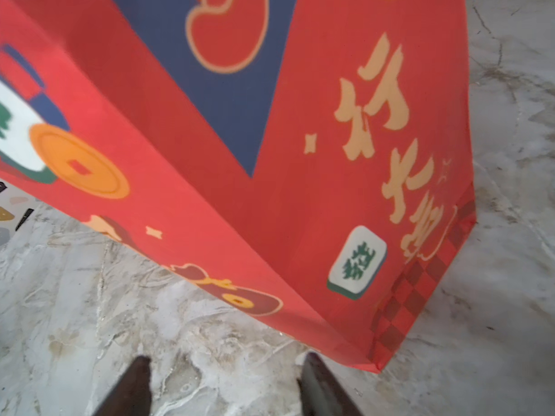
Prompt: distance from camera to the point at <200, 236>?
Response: 87 mm

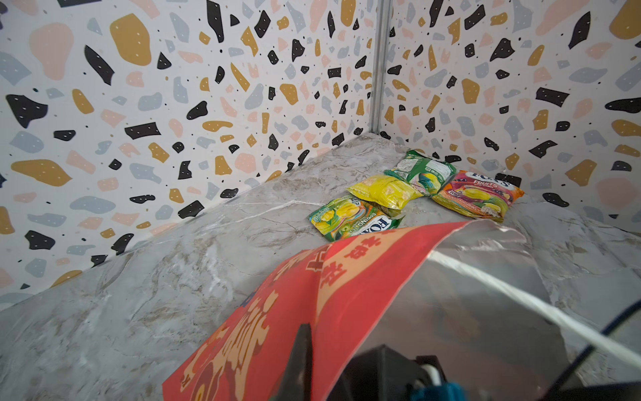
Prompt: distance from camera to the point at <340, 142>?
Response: 781 mm

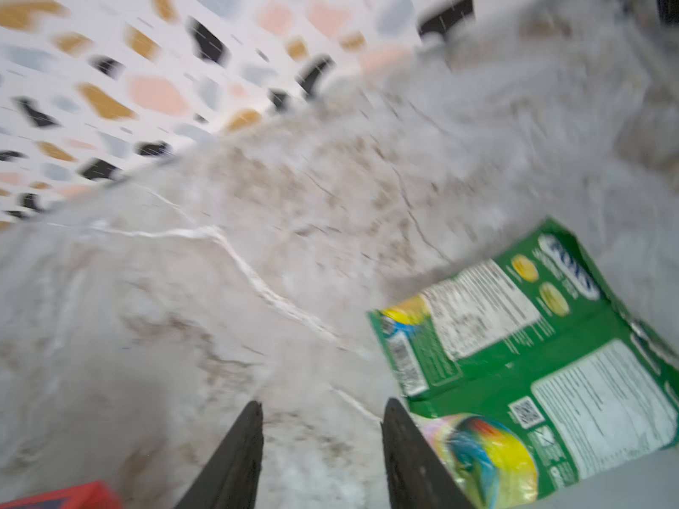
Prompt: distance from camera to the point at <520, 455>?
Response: 162 mm

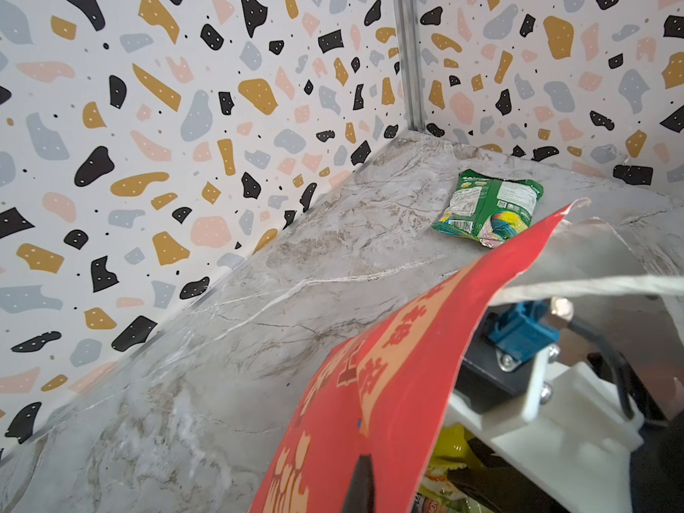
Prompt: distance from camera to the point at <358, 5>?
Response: 601 mm

